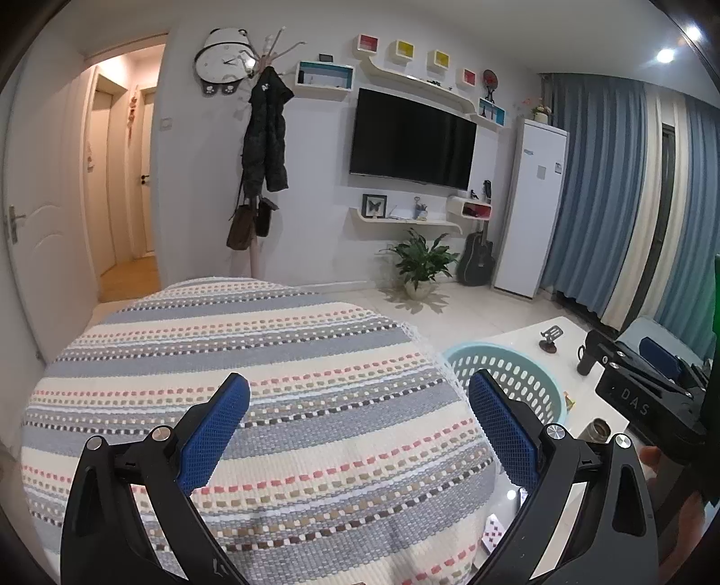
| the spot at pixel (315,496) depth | 0.6 ft |
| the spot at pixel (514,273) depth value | 7.8 ft |
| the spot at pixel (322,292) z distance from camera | 6.9 ft |
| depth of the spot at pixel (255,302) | 1.4 ft |
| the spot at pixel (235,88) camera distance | 4.0 ft |
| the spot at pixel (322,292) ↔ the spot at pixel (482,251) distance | 5.1 ft |
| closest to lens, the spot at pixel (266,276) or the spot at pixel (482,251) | the spot at pixel (266,276) |
